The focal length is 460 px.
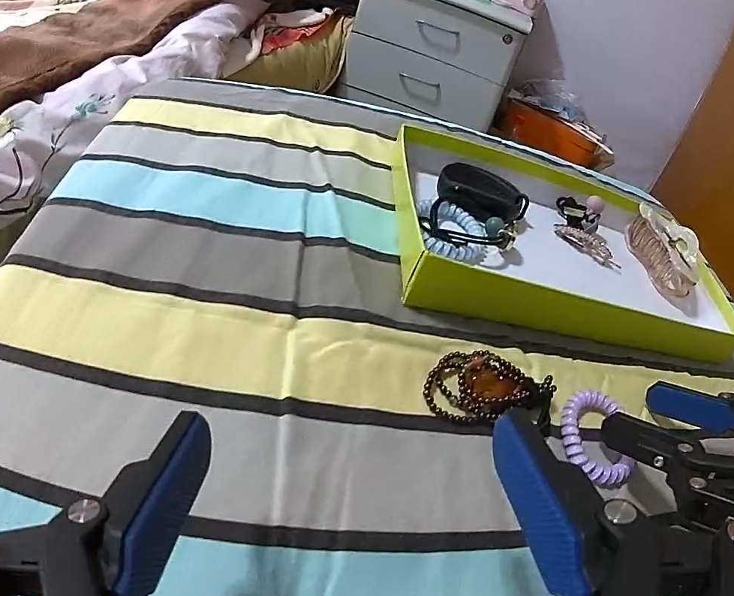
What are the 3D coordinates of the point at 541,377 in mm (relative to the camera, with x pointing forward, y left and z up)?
(221, -89, -40)

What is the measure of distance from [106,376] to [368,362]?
110mm

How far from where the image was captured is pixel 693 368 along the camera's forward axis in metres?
0.27

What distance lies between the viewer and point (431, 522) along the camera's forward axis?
155 mm

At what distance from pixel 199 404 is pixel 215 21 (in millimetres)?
697

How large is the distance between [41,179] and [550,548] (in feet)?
1.62

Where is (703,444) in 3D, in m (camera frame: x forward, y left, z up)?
(0.157, -0.149, -0.065)

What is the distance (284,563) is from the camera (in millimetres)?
131

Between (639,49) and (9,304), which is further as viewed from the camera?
(639,49)

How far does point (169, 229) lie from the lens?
0.729 ft

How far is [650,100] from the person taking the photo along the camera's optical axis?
3.864 feet

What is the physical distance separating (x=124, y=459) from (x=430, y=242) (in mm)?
189

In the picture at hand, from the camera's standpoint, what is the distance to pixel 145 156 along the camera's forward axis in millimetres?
261

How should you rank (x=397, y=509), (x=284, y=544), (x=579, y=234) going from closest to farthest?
(x=284, y=544) → (x=397, y=509) → (x=579, y=234)

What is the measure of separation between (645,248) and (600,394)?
18.3 cm

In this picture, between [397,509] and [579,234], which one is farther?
[579,234]

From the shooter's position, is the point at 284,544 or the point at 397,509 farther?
the point at 397,509

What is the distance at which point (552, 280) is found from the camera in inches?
10.97

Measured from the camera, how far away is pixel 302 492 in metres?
0.15

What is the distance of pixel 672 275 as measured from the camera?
302 millimetres

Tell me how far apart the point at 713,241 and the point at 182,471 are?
3.731 ft

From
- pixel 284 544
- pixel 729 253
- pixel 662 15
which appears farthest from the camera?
pixel 662 15

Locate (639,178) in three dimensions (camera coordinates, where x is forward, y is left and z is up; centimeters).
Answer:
(134.4, -93.6, 40.5)
